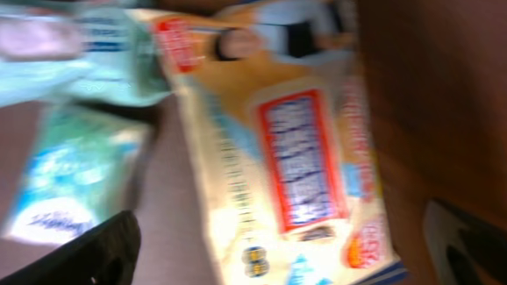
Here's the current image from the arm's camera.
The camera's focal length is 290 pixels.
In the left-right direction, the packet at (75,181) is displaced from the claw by 10.3 centimetres left.
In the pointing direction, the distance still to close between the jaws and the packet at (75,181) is 4.8 centimetres.
